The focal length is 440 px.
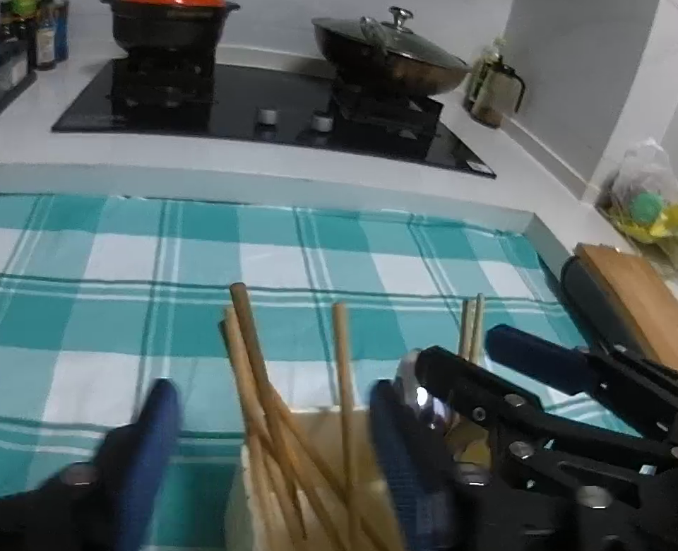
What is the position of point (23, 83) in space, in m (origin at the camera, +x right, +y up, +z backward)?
(-0.575, 0.371, -0.602)

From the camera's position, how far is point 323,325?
17.45 inches

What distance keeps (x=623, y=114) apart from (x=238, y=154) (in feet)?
2.476

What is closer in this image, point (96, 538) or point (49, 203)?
point (96, 538)

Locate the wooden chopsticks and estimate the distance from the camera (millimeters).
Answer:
(268,412), 201 millimeters

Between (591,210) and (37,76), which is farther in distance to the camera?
(591,210)

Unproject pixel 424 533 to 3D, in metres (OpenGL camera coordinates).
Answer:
(0.019, -0.051, -0.075)

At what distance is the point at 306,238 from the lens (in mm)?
545

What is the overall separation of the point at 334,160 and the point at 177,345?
367 millimetres

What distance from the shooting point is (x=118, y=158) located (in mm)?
488

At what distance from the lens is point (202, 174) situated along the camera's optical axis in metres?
0.518

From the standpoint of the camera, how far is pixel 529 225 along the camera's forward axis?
2.303ft

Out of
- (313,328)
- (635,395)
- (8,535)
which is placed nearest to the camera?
(8,535)

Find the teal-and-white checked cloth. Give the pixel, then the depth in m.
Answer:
[49, 320], 0.345 m

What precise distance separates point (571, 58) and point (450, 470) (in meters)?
1.046

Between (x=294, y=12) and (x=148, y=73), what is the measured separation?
449 millimetres

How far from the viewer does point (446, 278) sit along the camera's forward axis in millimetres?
568

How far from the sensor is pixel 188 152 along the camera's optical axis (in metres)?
0.536

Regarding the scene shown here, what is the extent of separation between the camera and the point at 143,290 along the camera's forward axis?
40.9 cm
